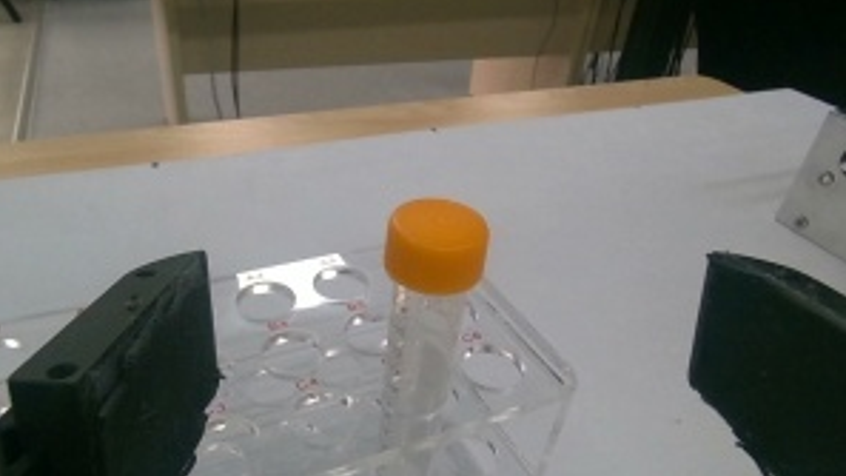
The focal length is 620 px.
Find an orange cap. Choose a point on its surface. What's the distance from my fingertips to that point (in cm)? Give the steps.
Where the fingertips would meet: at (441, 316), depth: about 11.4 cm
Orange cap: at (437, 235), depth: about 12.4 cm
Ahead = object depth - fingertip depth = 12.4 - 11.4 = 1.0 cm
Right of the fingertips: about 0.0 cm
Down from the fingertips: about -1.6 cm
Total distance = sqrt(ahead^2 + right^2 + down^2) = sqrt(1.0^2 + 0.0^2 + (-1.6)^2) = 1.9 cm
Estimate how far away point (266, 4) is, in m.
1.45
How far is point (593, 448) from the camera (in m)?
0.24
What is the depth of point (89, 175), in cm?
37.4
